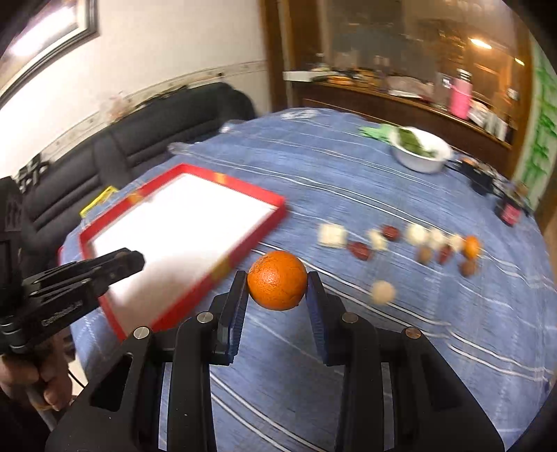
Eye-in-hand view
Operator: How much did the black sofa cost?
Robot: Can't tell from the photo.
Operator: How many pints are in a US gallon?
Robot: There are eight US pints in a US gallon.
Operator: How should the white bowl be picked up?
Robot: Keep it level, gripping the rim.
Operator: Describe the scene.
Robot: A gripper with two dark fingers is over a table covered with a blue patterned cloth, with a round orange item at its fingertips. Small pale and brown pieces are scattered on the cloth, along with a red-edged white tray and a white bowl holding something green. A black sofa and a wooden sideboard stand behind the table.
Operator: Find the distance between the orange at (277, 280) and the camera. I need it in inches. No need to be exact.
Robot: 4 inches
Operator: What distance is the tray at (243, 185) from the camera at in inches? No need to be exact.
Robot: 13 inches
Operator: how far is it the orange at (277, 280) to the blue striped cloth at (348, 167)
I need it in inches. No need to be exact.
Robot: 13 inches
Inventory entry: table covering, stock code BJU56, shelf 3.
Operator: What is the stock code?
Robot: BJU56
